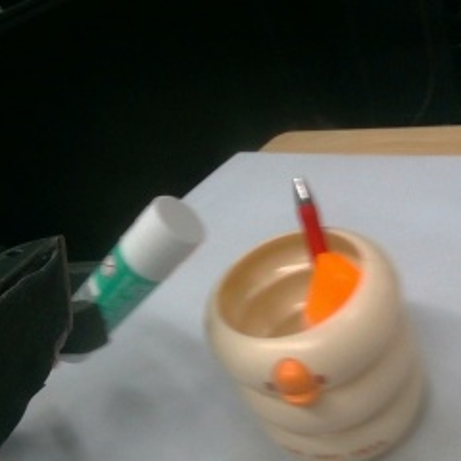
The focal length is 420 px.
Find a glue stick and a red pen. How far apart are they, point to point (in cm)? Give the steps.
Glue stick: at (162, 235), depth ≈ 16.0 cm
Red pen: at (306, 210), depth ≈ 22.7 cm
Offset in the image plane ≈ 6.9 cm
Depth offset = 22.7 - 16.0 = 6.7 cm
Total distance = √(offset in the image plane² + depth offset²) = √(6.9² + 6.7²) = 9.6 cm
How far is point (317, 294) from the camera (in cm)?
20.5
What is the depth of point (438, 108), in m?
1.432
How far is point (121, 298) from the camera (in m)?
0.178
